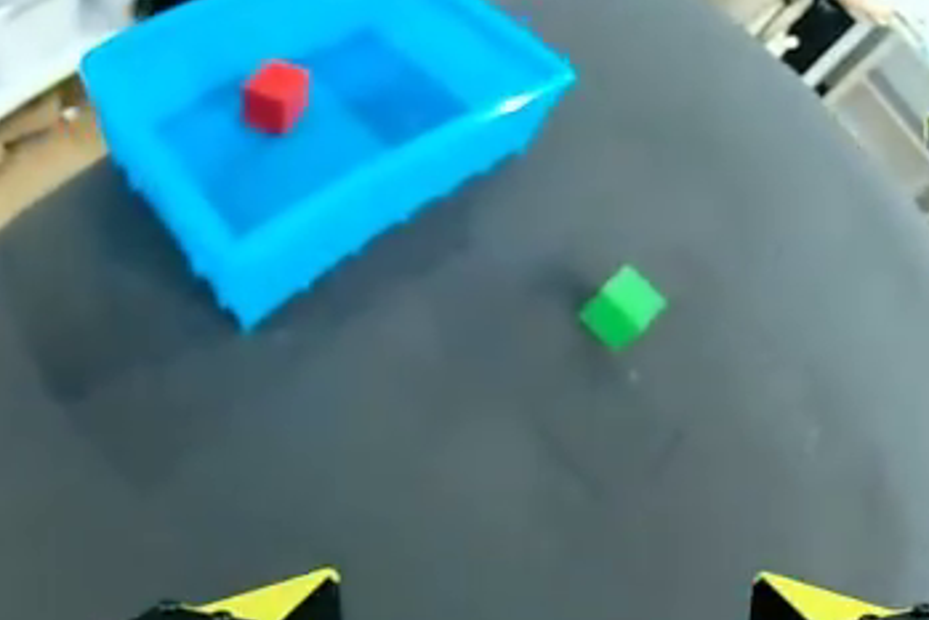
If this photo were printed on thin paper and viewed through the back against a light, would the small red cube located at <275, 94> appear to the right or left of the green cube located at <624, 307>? right
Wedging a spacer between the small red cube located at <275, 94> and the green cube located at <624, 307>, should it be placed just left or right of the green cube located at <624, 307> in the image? left
